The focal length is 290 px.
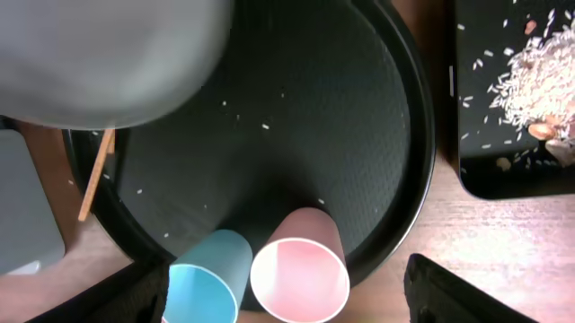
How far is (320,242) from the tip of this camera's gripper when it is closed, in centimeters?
11.9

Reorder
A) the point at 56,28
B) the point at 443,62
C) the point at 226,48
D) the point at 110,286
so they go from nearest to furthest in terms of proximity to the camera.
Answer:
the point at 110,286 < the point at 56,28 < the point at 443,62 < the point at 226,48

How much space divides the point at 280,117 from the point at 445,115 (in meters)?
0.145

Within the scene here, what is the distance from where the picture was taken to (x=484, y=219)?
0.269 meters

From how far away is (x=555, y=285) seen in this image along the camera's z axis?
0.896 feet

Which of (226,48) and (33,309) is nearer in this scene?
(226,48)

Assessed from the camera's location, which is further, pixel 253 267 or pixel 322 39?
pixel 322 39

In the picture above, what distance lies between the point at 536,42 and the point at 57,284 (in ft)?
1.938

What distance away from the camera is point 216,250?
0.873ft

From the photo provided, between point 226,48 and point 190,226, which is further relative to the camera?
point 190,226

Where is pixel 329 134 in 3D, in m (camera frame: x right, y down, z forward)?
(0.041, -0.025, 0.270)

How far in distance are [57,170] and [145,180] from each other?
0.119 meters

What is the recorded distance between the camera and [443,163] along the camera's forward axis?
26.4cm

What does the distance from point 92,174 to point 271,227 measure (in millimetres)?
196

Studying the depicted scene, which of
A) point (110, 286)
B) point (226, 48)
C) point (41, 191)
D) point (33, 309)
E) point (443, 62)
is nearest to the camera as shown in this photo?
point (110, 286)

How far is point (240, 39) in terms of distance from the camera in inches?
10.32

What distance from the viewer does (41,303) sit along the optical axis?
404 millimetres

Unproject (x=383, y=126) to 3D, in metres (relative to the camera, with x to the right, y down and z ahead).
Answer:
(0.088, -0.031, 0.260)

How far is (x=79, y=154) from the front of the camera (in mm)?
308

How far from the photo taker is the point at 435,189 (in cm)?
27.1

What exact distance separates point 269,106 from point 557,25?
0.234 meters

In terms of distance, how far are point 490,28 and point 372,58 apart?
92 millimetres

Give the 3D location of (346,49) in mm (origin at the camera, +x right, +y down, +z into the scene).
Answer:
(53, -95, 249)

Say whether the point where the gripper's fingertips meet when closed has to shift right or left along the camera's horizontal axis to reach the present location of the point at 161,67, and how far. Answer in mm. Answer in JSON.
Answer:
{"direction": "left", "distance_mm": 86}

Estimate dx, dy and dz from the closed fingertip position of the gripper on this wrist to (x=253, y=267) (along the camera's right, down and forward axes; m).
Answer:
(-0.023, 0.045, 0.121)

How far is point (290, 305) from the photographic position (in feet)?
0.743

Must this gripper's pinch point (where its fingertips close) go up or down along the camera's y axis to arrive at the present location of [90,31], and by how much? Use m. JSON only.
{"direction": "up", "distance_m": 0.118}
